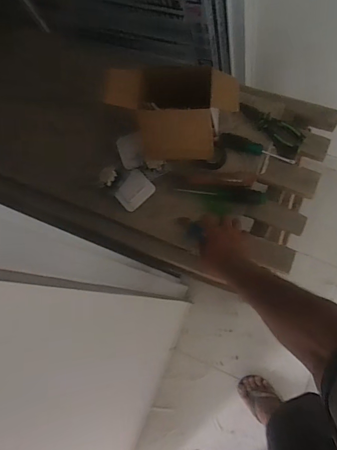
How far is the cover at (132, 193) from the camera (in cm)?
77.4
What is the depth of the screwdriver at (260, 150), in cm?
76.9
